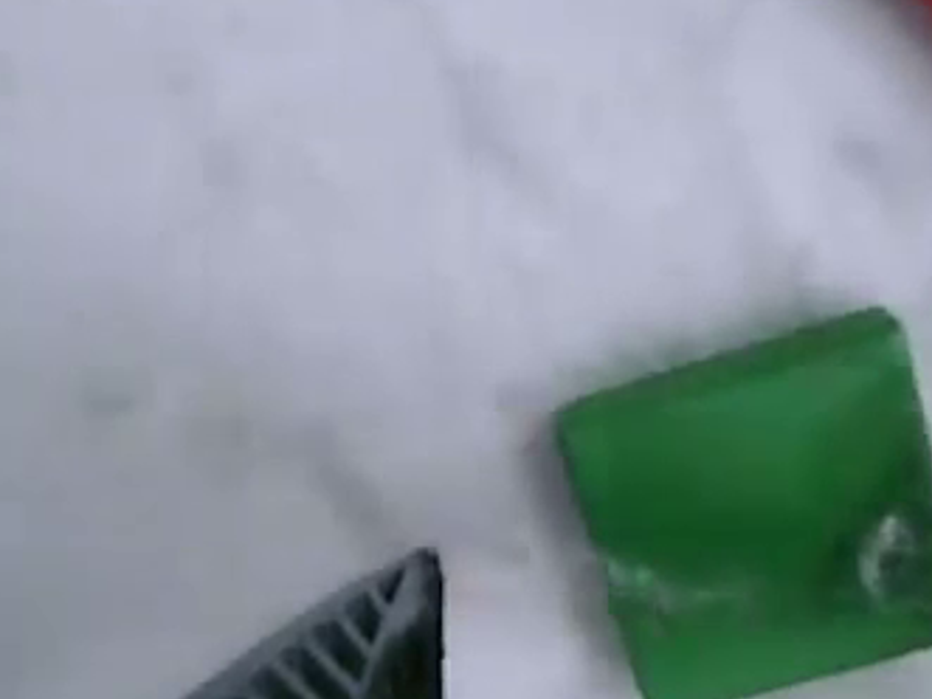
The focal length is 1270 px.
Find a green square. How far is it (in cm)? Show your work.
Location: (758, 500)
Opposite edges: (722, 356), (812, 676)
Apparent size = √((812 - 722)² + (676 - 356)²) = 332 px
True size ≈ 3.6 cm
Distance from the camera = focal length × true size / apparent size = 1270 × 3.6 / 332 = 13.8 cm
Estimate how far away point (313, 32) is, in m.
0.124
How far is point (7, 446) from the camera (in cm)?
13.7
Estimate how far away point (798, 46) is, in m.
0.124
